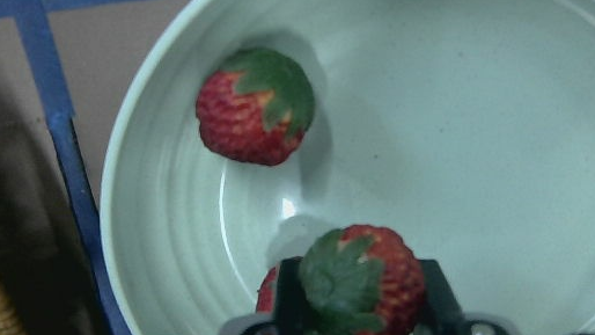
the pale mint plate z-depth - 15.4 cm.
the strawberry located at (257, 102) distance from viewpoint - 13.7 cm.
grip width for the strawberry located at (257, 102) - 2.9 cm.
